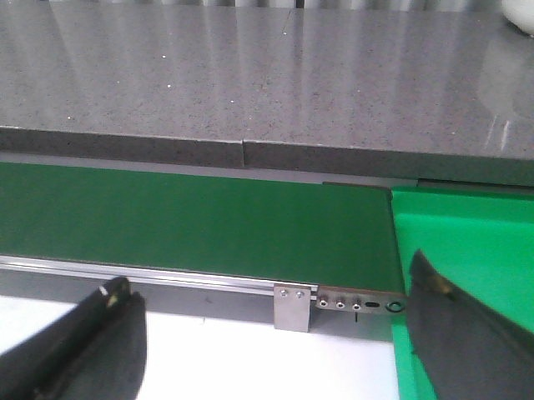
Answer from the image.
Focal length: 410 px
Measured at the fingertips, my distance to the green belt @ column 193, row 224 is 0.327 meters.
